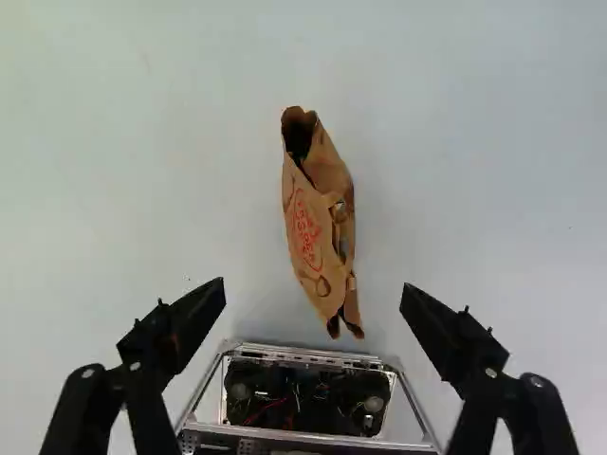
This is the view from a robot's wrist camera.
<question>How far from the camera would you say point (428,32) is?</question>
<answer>56.2 cm</answer>
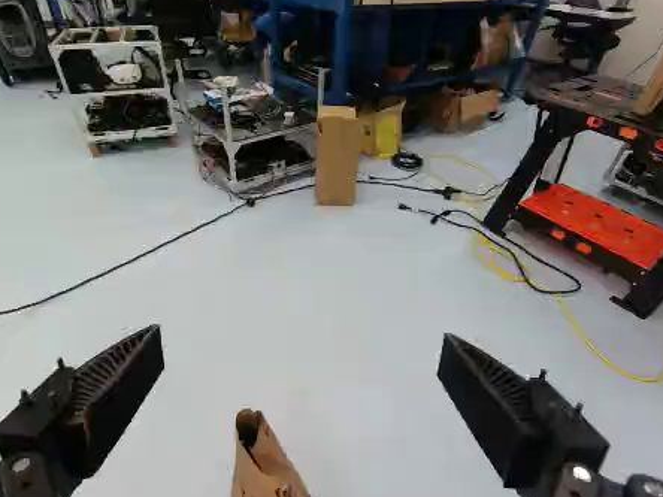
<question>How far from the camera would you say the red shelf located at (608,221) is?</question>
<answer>163.4 cm</answer>
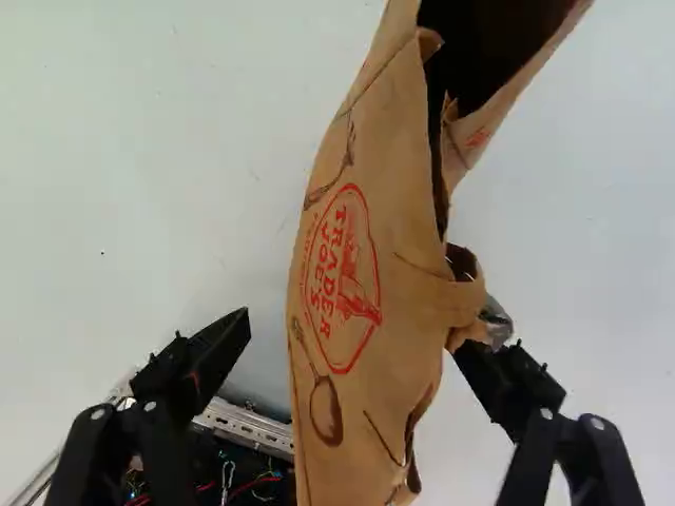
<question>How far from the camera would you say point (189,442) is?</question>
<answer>44.2 cm</answer>
